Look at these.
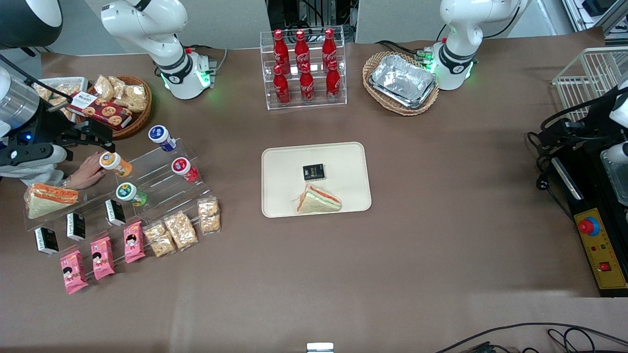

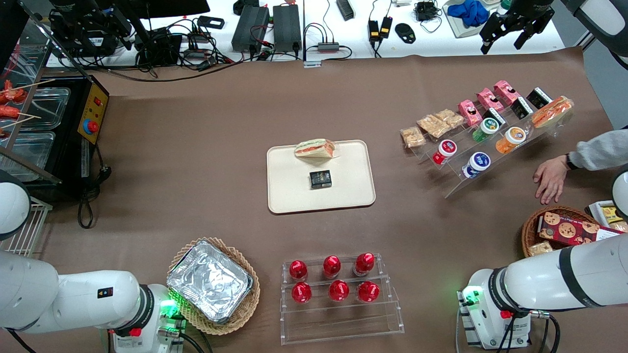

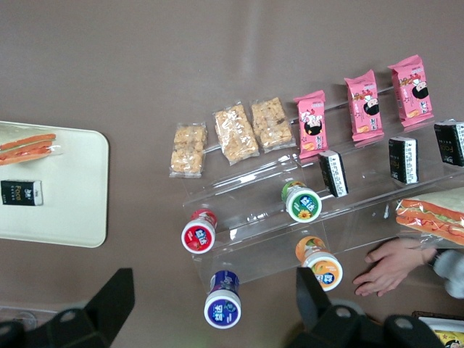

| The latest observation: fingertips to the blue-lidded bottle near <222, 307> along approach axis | 23.4 cm. |
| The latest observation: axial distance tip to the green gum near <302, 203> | 29.5 cm. |
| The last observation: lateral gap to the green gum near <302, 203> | Right: 11.7 cm. |
